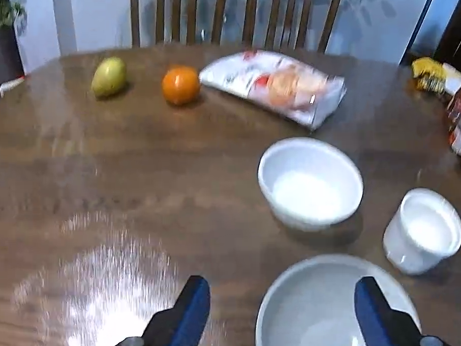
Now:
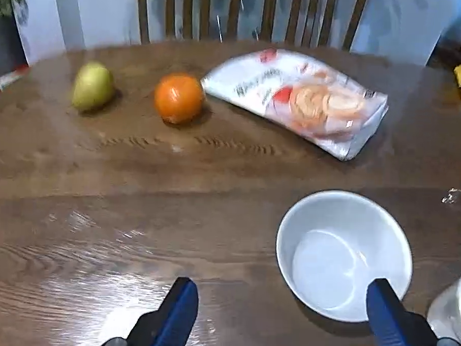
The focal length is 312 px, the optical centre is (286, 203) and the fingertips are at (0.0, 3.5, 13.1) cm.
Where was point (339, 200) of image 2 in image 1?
[305, 149]
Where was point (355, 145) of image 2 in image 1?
[319, 116]
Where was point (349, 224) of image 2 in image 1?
[314, 166]
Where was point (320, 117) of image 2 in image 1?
[291, 95]
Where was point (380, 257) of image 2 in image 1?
[339, 188]
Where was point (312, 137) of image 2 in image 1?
[284, 111]
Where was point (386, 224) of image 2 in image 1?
[342, 165]
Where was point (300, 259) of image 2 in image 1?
[275, 190]
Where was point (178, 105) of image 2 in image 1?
[181, 90]
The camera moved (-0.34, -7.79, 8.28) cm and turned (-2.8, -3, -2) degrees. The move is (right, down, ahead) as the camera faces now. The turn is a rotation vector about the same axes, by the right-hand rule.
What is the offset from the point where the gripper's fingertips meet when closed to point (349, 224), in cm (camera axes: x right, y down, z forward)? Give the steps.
In image 1: (314, 166)
Lens distortion: small
With the camera's turn undone = (314, 166) rotated by (2.8, 3, 2) degrees = (332, 151)
Disparity in y = 151 − 224 = -73 px
Pixels from centre = 151 − 203 = -52 px
Depth = (focal length × move down − pixels from centre × move ahead) / disparity = (312 × (-7.79) − (-52) × 8.28) / (-73) = (-2430.48 − (-430.56)) / (-73) = -1999.92 / (-73) = 27.4 cm
Right of the camera ≈ 5.7 cm
Down from the camera ≈ 1.8 cm
From the fingertips = (right, down, depth) − fingertips = (5.7, 1.8, 27.4) − (0.0, 3.5, 13.1) = (5.7, -1.7, 14.3) cm
Between the fingers? no
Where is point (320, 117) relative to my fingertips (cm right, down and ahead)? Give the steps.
In image 1: (291, 95)
Lens distortion: too large to triangulate
Estimated depth ≈ 32.6 cm
Right of the camera ≈ 3.7 cm
Down from the camera ≈ -9.3 cm
From the fingertips = (right, down, depth) − fingertips = (3.7, -9.3, 32.6) − (0.0, 3.5, 13.1) = (3.7, -12.8, 19.5) cm
Between the fingers? no
